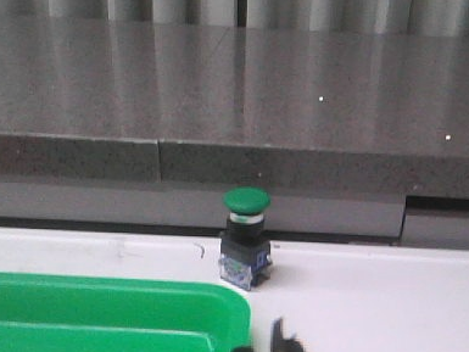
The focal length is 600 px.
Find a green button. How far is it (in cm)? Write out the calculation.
Location: (245, 199)
Edge pixels: (224, 201), (269, 201)
Size in pixels = 269 − 224 = 45 px
Physical size ≈ 3.6 cm
Depth = focal length × physical size ÷ size in pixels = 600 × 3.6 ÷ 45 = 48.0 cm
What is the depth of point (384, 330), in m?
0.453
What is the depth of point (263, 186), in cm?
54.0
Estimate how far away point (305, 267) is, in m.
0.530
